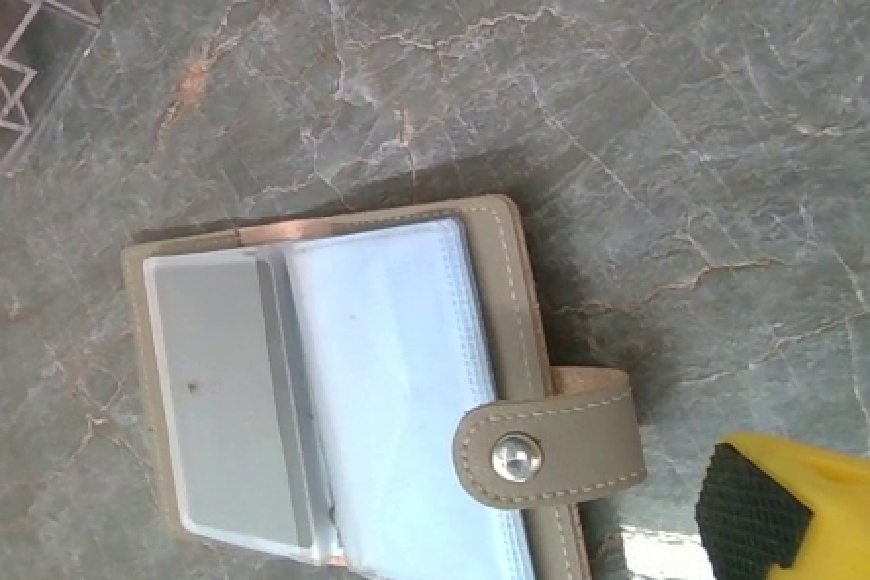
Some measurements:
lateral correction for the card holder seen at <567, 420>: right
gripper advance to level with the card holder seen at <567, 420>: 4.7 centimetres
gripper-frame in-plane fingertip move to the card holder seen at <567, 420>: right: 4.7 centimetres; down: 3.6 centimetres
